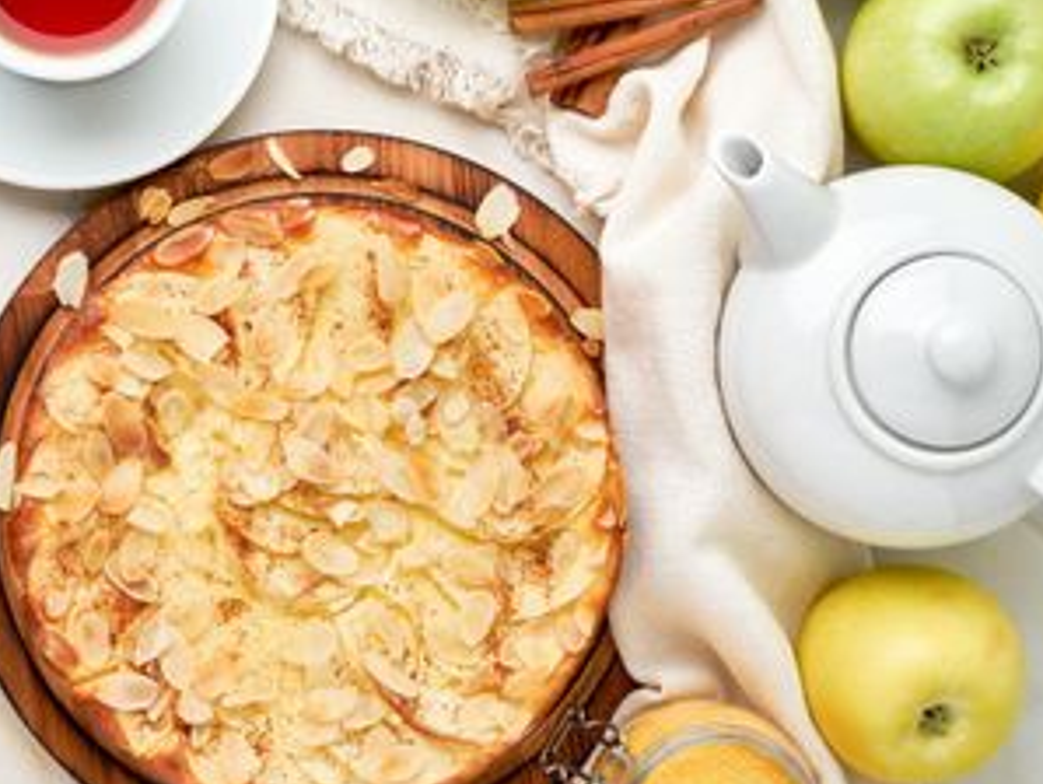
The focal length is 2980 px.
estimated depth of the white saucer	106.4 cm
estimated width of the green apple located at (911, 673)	7.6 cm
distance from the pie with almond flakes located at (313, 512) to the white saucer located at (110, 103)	16.3 cm
